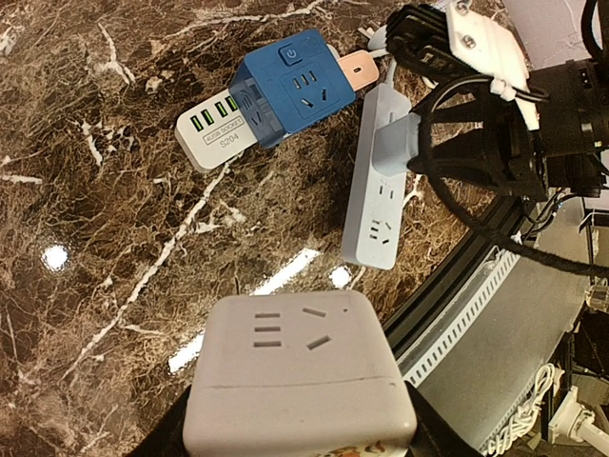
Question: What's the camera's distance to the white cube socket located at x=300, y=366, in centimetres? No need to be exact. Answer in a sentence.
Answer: The depth of the white cube socket located at x=300, y=366 is 8 centimetres.

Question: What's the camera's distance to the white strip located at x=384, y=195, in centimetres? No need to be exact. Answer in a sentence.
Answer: The depth of the white strip located at x=384, y=195 is 27 centimetres.

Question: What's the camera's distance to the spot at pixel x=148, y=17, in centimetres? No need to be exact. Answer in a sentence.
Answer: The depth of the spot at pixel x=148, y=17 is 23 centimetres.

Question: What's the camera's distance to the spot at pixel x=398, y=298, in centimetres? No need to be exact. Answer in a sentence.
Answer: The depth of the spot at pixel x=398, y=298 is 35 centimetres.

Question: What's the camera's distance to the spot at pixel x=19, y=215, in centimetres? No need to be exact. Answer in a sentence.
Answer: The depth of the spot at pixel x=19, y=215 is 20 centimetres.

